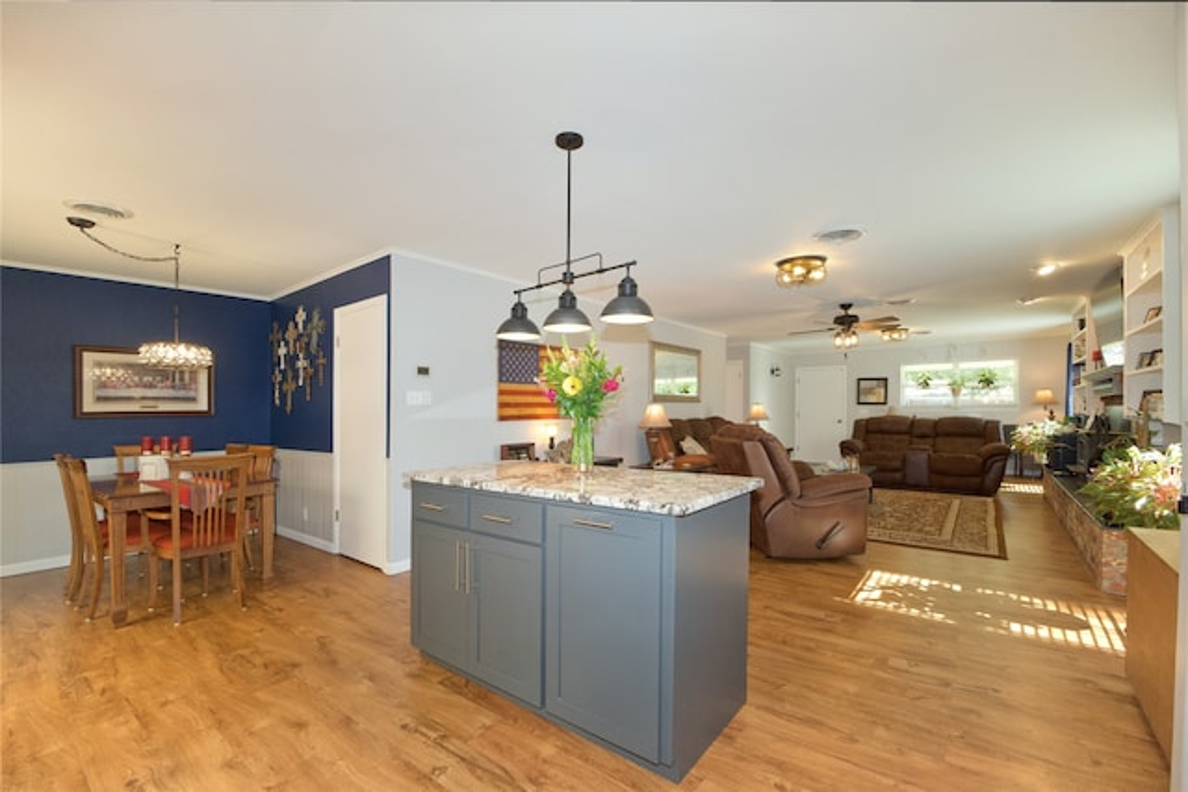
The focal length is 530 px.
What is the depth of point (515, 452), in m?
4.689
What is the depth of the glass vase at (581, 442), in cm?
251.0
